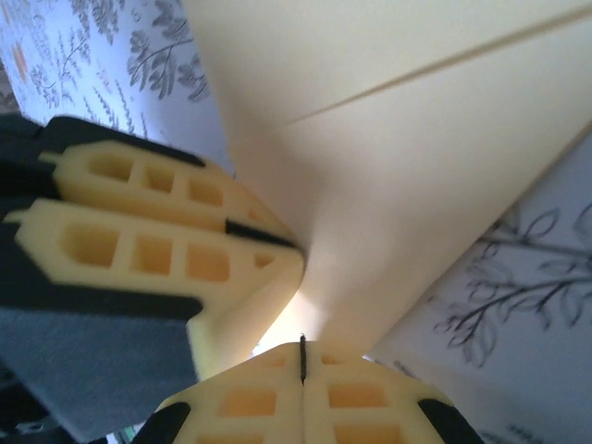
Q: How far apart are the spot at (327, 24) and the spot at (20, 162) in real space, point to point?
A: roughly 2.8 inches
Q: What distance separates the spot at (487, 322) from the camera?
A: roughly 2.6 inches
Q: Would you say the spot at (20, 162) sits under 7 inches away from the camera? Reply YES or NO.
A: YES
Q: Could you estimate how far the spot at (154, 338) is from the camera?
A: roughly 2.6 inches
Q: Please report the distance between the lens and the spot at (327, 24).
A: roughly 2.8 inches
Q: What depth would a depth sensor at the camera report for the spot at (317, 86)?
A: roughly 3.1 inches
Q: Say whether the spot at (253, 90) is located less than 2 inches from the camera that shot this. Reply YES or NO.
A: NO
